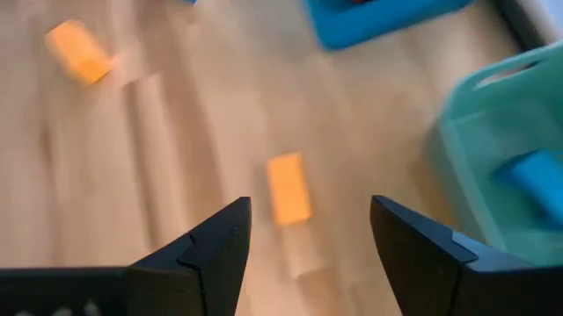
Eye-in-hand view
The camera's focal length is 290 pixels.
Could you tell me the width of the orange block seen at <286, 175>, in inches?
1.3 in.
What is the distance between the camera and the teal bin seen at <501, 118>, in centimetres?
27.3 cm.
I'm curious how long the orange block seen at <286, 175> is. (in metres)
0.063 m.
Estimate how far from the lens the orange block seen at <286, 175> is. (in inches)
10.5 in.
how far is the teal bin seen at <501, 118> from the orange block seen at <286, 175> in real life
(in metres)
0.215 m.
